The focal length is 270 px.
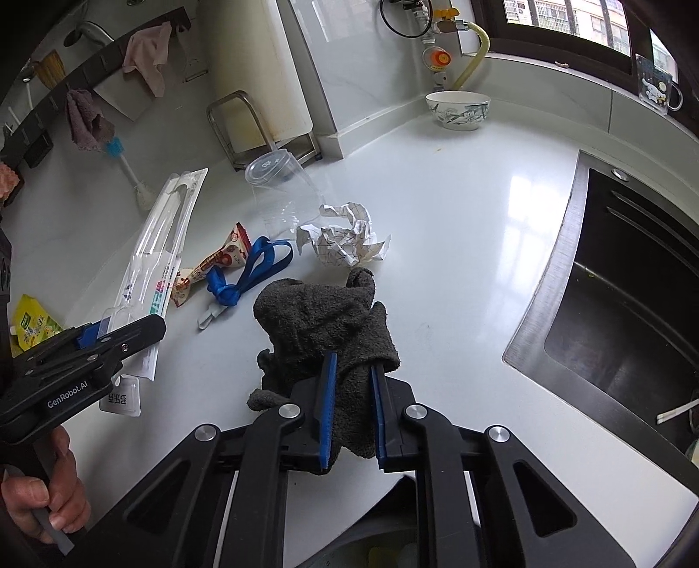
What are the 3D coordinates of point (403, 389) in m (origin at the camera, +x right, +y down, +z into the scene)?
(0.019, 0.034, 0.094)

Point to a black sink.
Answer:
(633, 306)

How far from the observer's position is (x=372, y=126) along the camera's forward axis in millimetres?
392

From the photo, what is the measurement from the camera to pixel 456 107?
12.77 inches

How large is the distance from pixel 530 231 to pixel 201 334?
34.1cm

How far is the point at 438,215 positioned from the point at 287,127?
228 mm

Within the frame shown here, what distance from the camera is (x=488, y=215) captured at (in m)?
0.237

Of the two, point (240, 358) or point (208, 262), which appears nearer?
point (240, 358)

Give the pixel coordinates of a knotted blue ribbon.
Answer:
(258, 266)

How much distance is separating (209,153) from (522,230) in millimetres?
574

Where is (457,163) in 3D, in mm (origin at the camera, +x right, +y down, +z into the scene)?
(142, -180, 308)

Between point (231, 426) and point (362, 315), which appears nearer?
point (362, 315)

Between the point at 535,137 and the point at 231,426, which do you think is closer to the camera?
the point at 231,426

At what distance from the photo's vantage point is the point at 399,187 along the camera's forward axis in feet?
0.979

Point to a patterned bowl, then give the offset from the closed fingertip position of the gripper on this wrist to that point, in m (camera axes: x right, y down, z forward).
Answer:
(459,109), offset (0.172, -0.339, 0.197)

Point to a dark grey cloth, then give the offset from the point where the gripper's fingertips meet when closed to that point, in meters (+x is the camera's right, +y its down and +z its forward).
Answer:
(318, 310), offset (-0.017, -0.030, 0.005)

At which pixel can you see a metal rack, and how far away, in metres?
(258,130), 0.339 metres

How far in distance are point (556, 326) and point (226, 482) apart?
214 millimetres

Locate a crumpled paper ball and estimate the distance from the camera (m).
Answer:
(344, 238), 0.201 m

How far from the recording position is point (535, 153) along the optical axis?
29.3 centimetres

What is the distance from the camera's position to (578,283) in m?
0.167

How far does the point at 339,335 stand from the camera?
128mm

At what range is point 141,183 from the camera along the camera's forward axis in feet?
1.221
